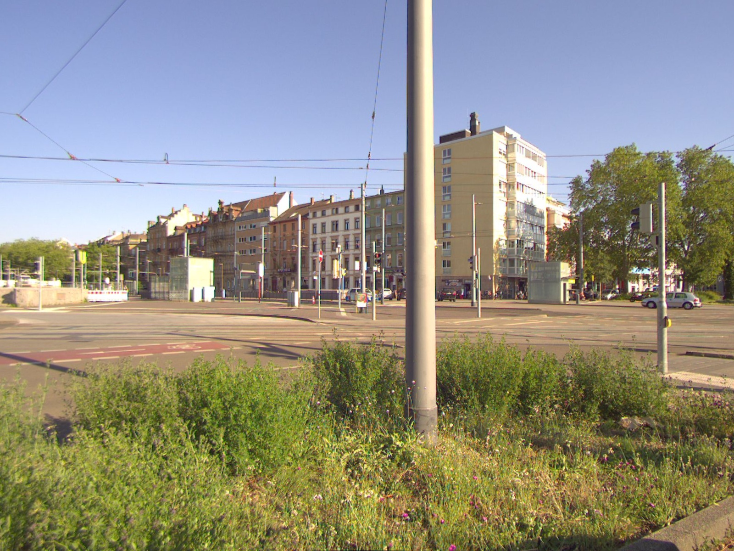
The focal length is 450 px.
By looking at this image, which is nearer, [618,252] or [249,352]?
[249,352]

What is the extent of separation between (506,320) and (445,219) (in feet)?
164

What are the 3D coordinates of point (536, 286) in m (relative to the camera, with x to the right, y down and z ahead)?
(17.93, 1.10, 47.80)

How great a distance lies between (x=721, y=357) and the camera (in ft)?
32.2

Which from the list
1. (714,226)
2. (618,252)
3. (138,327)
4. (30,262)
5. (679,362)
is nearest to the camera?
(679,362)

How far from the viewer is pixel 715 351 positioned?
34.4 feet

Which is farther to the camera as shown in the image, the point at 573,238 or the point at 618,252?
the point at 573,238

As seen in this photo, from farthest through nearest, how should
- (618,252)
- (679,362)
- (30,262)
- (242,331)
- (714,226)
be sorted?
1. (618,252)
2. (714,226)
3. (30,262)
4. (242,331)
5. (679,362)

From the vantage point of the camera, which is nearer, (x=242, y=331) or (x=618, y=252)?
(x=242, y=331)

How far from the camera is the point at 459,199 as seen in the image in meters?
66.9

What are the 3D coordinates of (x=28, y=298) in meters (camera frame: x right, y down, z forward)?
(-24.95, 1.63, 33.01)

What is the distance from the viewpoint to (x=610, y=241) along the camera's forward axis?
7179 cm

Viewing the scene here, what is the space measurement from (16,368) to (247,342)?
16.2 ft

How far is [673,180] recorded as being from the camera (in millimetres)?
62552

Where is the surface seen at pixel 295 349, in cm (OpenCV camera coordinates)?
(-171, 168, 1073)

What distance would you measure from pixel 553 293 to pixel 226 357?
4339 cm

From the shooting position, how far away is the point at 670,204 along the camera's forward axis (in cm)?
5664

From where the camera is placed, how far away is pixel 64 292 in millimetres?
37635

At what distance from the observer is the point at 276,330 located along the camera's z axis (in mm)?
15179

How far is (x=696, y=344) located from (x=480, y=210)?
54.3m

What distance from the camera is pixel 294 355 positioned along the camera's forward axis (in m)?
9.84

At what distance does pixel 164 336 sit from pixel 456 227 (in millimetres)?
57864

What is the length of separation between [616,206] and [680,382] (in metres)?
59.3
